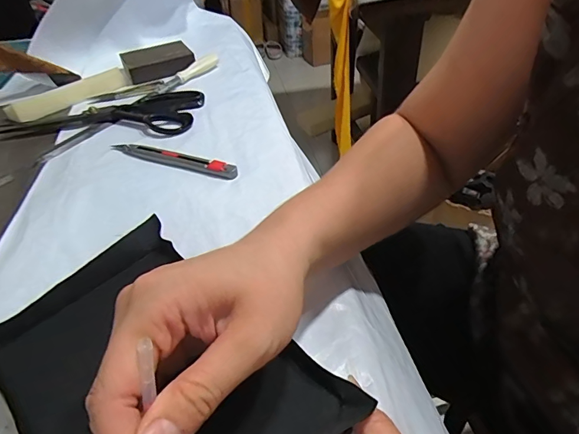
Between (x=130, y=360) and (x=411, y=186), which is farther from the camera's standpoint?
(x=411, y=186)

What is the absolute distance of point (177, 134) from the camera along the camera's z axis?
1.630 ft

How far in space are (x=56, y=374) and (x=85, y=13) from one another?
58.5 centimetres

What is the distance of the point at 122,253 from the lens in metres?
0.301

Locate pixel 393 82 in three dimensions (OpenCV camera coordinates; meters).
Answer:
(0.263, -0.339, 1.048)

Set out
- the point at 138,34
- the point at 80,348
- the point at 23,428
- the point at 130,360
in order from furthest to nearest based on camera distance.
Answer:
1. the point at 138,34
2. the point at 80,348
3. the point at 23,428
4. the point at 130,360

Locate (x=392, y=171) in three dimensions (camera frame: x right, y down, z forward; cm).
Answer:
(8.0, -3.6, 32.2)

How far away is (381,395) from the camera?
0.256m

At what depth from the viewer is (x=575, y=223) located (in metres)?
0.227

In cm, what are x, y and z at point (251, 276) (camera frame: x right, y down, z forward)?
(-1.7, 2.7, 18.8)

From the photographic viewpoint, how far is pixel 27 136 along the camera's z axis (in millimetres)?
516

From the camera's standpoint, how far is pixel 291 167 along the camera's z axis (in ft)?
1.434

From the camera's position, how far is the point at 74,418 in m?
0.226

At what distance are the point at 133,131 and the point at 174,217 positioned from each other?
0.186 meters

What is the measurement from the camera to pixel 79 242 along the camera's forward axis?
0.361 metres

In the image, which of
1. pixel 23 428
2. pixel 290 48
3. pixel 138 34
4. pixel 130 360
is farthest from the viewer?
pixel 290 48

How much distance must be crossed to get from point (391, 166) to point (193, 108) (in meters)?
0.312

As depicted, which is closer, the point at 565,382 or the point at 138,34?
the point at 565,382

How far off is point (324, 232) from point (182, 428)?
0.134 m

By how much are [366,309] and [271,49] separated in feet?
8.108

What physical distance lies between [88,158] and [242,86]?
9.07 inches

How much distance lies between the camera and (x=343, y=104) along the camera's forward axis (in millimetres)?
1020

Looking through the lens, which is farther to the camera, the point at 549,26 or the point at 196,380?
the point at 549,26
